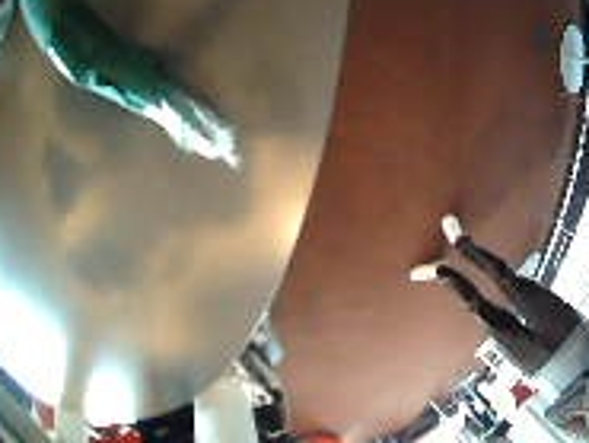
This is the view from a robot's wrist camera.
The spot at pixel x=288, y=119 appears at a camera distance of 0.134 metres.
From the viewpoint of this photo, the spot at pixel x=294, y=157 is 0.145 metres away.
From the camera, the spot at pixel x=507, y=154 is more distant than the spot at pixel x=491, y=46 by 0.311 metres.
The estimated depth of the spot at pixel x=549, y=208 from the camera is 1.429 metres.
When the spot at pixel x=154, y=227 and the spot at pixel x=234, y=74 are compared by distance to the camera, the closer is the spot at pixel x=234, y=74.
